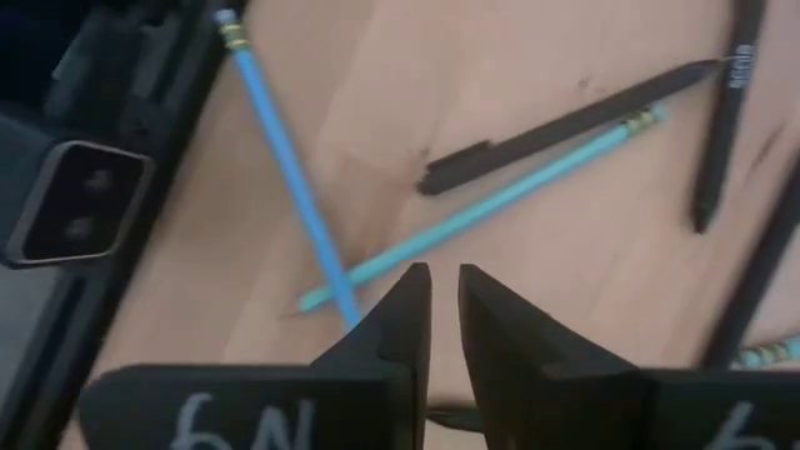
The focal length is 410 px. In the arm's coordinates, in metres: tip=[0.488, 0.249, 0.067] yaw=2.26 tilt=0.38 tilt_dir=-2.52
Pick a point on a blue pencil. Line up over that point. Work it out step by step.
Blue pencil: at (429, 238)
Where the gripper would land: (420, 267)
Error right in the image: about 0.004 m
Error up in the image: about 0.013 m
Image right, in the arm's axes = (cos(yaw), sin(yaw)) = (cos(2.26), sin(2.26)) = (-0.636, 0.772)
Image up, in the arm's axes = (-sin(yaw), cos(yaw)) = (-0.772, -0.636)
Move = error right * image right + error up * image up = 0.004 * (-0.636, 0.772) + 0.013 * (-0.772, -0.636) = (-0.013, -0.005) m
New position = tip + move = (0.488, 0.249) + (-0.013, -0.005) = (0.475, 0.244) m
Length of the move = sqrt((-0.013)^2 + (-0.005)^2) = 0.014 m
Lined up already (within 0.02 m)? 0.014 < 0.02, so yes
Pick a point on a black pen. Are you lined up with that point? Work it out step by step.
Black pen: at (734, 81)
Where the gripper would land: (420, 267)
Error right in the image: about 0.136 m
Error up in the image: about 0.081 m
Image right, in the arm's axes = (cos(yaw), sin(yaw)) = (cos(2.26), sin(2.26)) = (-0.636, 0.772)
Image up, in the arm's axes = (-sin(yaw), cos(yaw)) = (-0.772, -0.636)
Move = error right * image right + error up * image up = 0.136 * (-0.636, 0.772) + 0.081 * (-0.772, -0.636) = (-0.149, 0.053) m
New position = tip + move = (0.488, 0.249) + (-0.149, 0.053) = (0.339, 0.302) m
Length of the move = sqrt((-0.149)^2 + 0.053^2) = 0.158 m
Lined up (within 0.02 m)? 0.158 >= 0.02, so no
